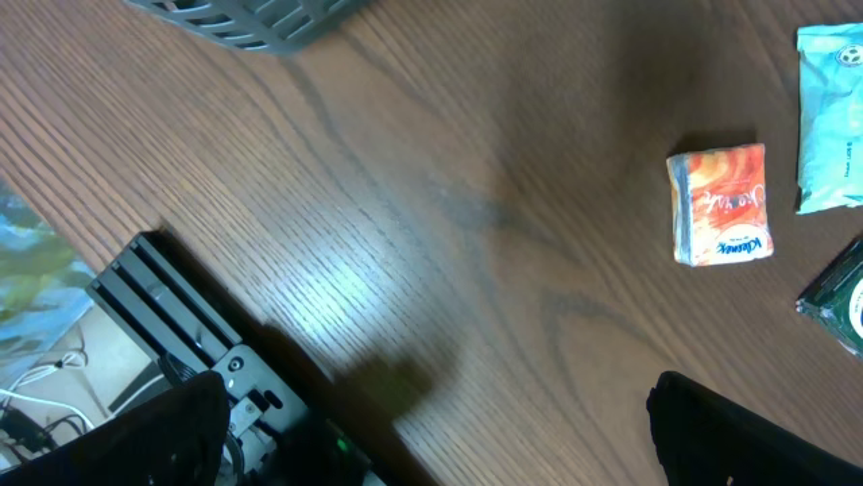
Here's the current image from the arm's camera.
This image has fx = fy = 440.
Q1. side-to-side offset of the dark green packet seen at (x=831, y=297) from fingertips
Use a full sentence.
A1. The left/right gap between the gripper fingers and the dark green packet seen at (x=831, y=297) measures 26.3 centimetres right.

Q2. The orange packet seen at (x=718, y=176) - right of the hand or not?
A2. yes

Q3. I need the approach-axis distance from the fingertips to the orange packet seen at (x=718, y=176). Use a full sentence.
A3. Counting only the direction the gripper points, the orange packet seen at (x=718, y=176) is ahead of the jaw tips by 19.0 centimetres.

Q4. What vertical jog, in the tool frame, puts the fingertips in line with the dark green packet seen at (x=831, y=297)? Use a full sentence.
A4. The TCP, moving up or down in the gripper's own frame to center on the dark green packet seen at (x=831, y=297), needs to go 8.6 centimetres down.

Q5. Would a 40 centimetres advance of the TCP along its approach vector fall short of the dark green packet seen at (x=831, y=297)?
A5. no

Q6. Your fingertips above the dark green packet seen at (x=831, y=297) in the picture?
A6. No.

